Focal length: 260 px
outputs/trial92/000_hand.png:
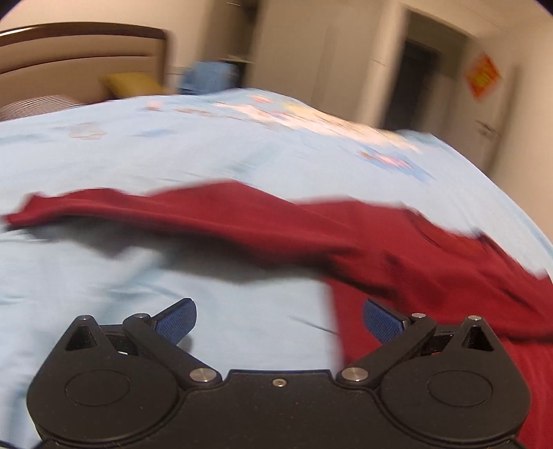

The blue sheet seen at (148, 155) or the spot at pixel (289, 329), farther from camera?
blue sheet seen at (148, 155)
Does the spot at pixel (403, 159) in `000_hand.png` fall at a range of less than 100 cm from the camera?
Yes
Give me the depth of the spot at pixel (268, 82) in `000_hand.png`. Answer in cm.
249.5
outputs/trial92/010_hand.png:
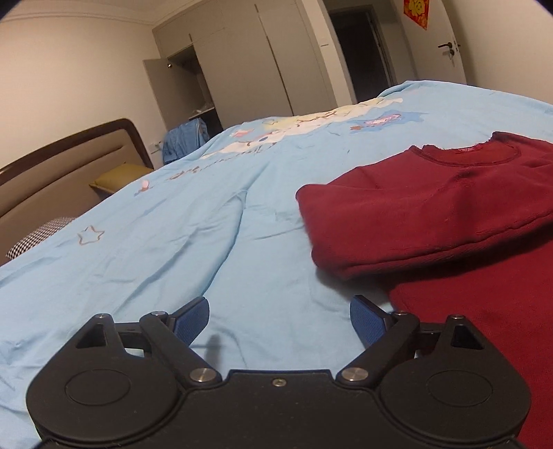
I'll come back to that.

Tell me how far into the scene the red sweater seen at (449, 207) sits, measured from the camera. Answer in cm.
16.7
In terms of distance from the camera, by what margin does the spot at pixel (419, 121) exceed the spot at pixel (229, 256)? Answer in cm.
26.5
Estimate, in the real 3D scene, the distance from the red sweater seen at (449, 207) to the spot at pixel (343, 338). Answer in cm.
12.6
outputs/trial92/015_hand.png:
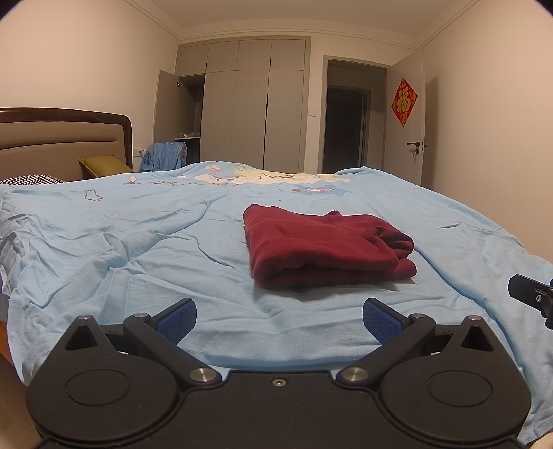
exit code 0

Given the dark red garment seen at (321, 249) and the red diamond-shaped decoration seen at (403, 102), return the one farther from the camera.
red diamond-shaped decoration
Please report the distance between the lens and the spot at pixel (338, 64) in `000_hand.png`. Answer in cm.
225.0
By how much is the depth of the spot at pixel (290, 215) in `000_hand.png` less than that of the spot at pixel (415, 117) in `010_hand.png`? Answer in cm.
30.0
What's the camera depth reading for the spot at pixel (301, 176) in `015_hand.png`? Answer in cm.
160.7
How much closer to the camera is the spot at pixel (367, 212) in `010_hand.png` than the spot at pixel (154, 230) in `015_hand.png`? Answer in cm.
16.9
